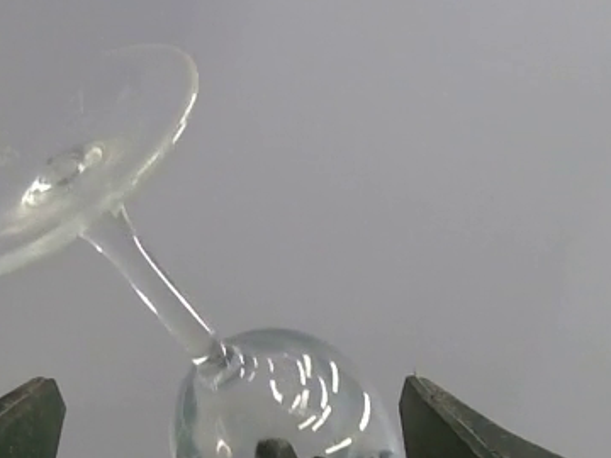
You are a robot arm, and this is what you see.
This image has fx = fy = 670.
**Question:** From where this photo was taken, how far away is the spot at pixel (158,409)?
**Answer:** About 22.0 inches.

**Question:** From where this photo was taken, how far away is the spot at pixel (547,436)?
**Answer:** About 23.2 inches.

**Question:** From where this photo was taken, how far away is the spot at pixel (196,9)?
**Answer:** About 19.3 inches.

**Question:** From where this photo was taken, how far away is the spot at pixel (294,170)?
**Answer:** About 20.4 inches.

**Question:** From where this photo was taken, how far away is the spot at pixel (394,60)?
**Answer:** About 20.1 inches.

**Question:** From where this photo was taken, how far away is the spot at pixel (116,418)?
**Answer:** About 21.9 inches.

